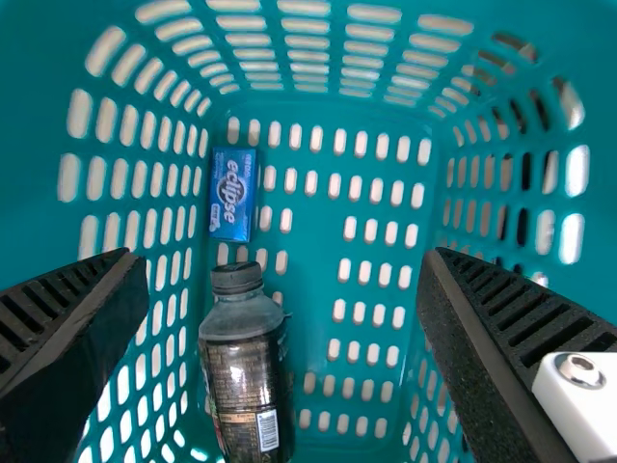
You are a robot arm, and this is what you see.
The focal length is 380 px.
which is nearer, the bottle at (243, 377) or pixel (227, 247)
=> The bottle at (243, 377)
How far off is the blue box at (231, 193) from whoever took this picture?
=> 0.305 m
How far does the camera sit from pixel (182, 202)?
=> 0.280 m
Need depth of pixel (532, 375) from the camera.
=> 0.067 m
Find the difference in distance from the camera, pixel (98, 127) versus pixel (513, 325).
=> 0.107 m
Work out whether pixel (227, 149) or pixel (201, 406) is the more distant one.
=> Pixel (201, 406)
